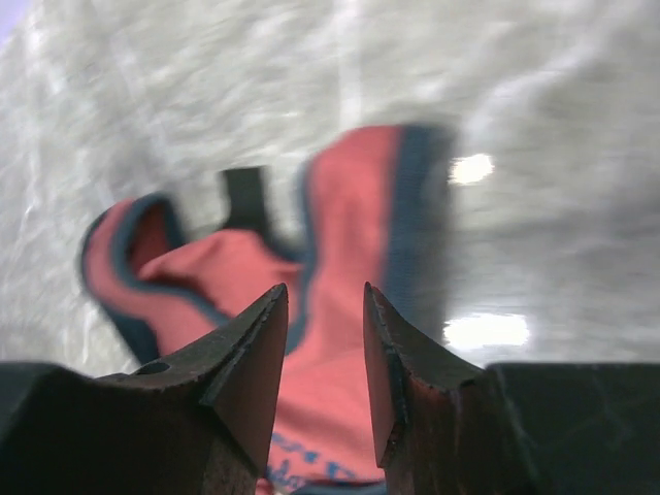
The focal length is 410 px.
how far forward must the claw go to be level with the cloth at pixel (168, 289)
I need it in centimetres.
7.9 centimetres
does the tool need to go right to center on the cloth at pixel (168, 289)
nope
